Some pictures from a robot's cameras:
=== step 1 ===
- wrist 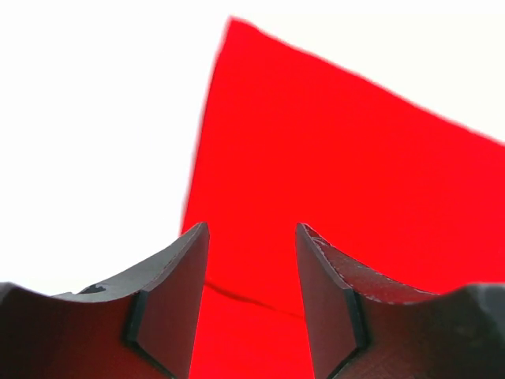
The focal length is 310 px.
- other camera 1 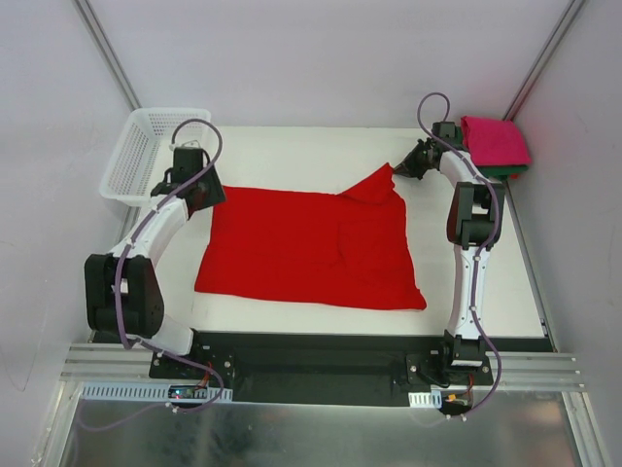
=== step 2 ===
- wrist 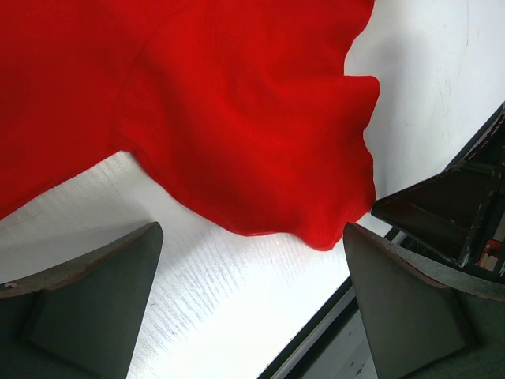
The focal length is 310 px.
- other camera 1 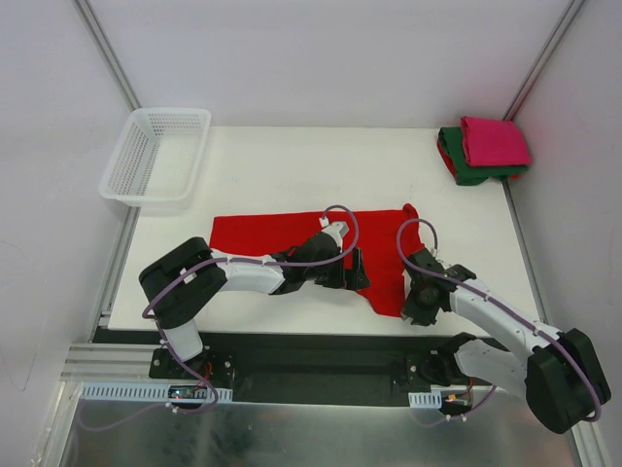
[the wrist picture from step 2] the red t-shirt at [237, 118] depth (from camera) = 15.9 centimeters.
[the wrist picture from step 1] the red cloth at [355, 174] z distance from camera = 26.8 centimeters.
